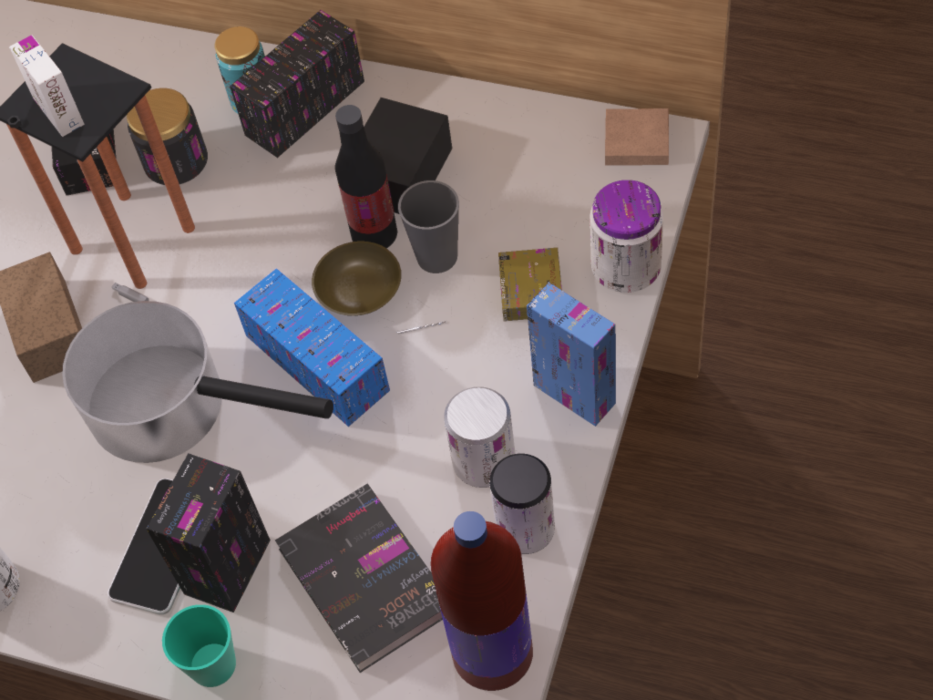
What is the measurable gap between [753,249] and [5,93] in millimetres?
1294

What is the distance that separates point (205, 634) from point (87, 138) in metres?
0.57

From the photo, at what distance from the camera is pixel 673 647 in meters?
2.39

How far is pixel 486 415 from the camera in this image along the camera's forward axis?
1737 millimetres

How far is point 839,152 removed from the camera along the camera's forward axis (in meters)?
2.87

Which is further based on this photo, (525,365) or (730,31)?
(730,31)

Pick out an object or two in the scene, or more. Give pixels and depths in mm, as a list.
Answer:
- box (210, 532): 1626 mm
- book (363, 577): 1739 mm

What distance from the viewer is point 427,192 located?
6.346 ft

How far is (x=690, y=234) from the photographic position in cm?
231.1

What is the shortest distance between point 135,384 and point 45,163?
39.4 cm

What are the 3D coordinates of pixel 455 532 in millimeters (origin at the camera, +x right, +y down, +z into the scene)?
(-10, 167, 1442)

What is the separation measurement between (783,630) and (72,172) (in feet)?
4.06

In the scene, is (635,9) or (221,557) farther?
(635,9)

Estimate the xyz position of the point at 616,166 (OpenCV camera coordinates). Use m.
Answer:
(0.195, -0.238, 2.047)

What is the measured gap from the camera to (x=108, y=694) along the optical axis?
2424 mm

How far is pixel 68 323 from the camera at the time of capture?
190.5 centimetres

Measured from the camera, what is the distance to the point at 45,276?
194.6cm

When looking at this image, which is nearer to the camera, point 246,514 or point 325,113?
point 246,514
